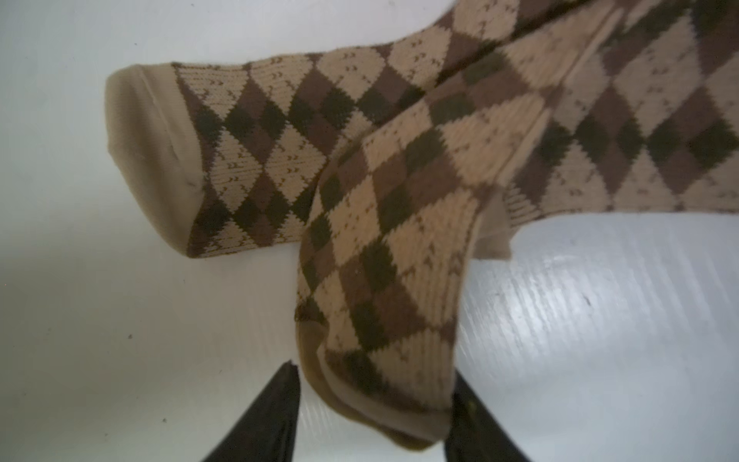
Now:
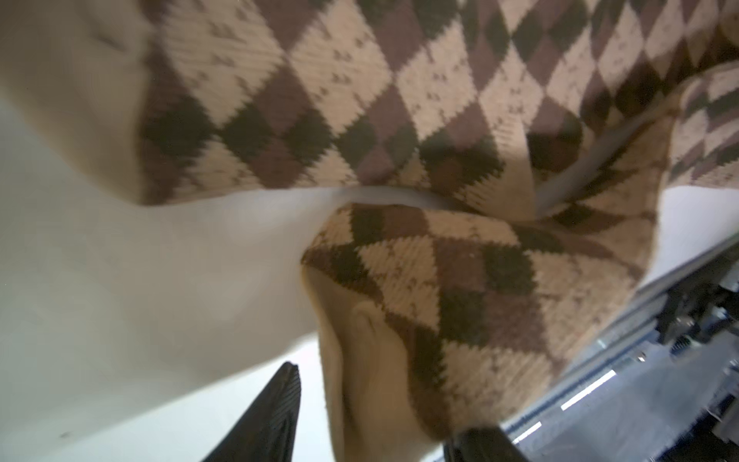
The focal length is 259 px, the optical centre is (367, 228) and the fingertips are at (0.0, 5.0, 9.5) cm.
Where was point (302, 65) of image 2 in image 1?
[271, 169]
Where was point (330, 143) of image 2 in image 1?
[288, 210]
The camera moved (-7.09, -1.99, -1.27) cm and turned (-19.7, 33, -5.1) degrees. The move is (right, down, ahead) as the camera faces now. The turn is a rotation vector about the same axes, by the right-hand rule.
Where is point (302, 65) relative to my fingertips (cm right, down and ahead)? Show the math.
Same point in image 1: (271, 169)
Lens distortion: small
With the camera's turn undone = (271, 169) rotated by (19.7, -33, 5.1) degrees = (-30, -50)
Parallax in x = -30 - 302 = -332 px
Pixels from centre = -30 - 367 = -397 px
Depth = (focal length * move right - pixels from centre * move ahead) / parallax = (259 * (-7.09) - (-397) * (-1.27)) / (-332) = (-1836.31 - 504.19) / (-332) = -2340.5 / (-332) = 7.0 cm
Right of the camera: about -1.8 cm
Down from the camera: about -4.2 cm
Offset = (right, down, depth) - fingertips = (-1.8, -4.2, 7.0) - (0.0, 5.0, 9.5) = (-1.8, -9.2, -2.5) cm
Between the fingers? no
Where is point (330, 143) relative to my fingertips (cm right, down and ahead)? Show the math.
Same point in image 1: (288, 210)
Lens distortion: small
With the camera's turn undone = (288, 210) rotated by (19.7, -33, 5.1) degrees = (36, 52)
Parallax in x = 36 - 330 = -294 px
Pixels from centre = 36 - 367 = -331 px
Depth = (focal length * move right - pixels from centre * move ahead) / parallax = (259 * (-7.09) - (-331) * (-1.27)) / (-294) = (-1836.31 - 420.37) / (-294) = -2256.68 / (-294) = 7.7 cm
Right of the camera = (x - centre x) * depth / focal length = (330 - 367) * 7.7 / 259 = -1.1 cm
Down from the camera = (y - centre y) * depth / focal length = (143 - 228) * 7.7 / 259 = -2.5 cm
Offset = (right, down, depth) - fingertips = (-1.1, -2.5, 7.7) - (0.0, 5.0, 9.5) = (-1.1, -7.5, -1.8) cm
Between the fingers? no
